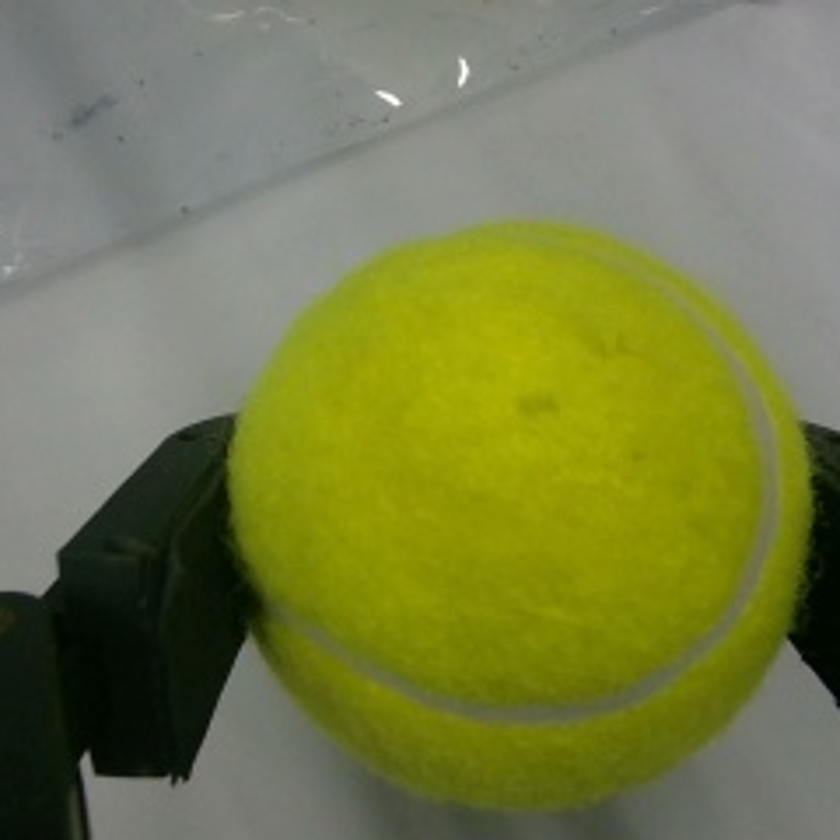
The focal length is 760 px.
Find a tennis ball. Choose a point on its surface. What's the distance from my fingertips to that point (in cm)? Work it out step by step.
Where the fingertips would meet: pixel (499, 463), depth: about 11.2 cm
Tennis ball: pixel (519, 495), depth: about 7.1 cm
Forward = object depth - fingertip depth = 7.1 - 11.2 = -4.1 cm
Right of the fingertips: about -0.1 cm
Down from the fingertips: about 0.1 cm
Straight-line distance = sqrt(forward^2 + right^2 + down^2) = sqrt((-4.1)^2 + (-0.1)^2 + 0.1^2) = 4.1 cm
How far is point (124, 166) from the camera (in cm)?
16.2
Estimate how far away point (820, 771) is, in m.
0.13
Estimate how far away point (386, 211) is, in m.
0.16
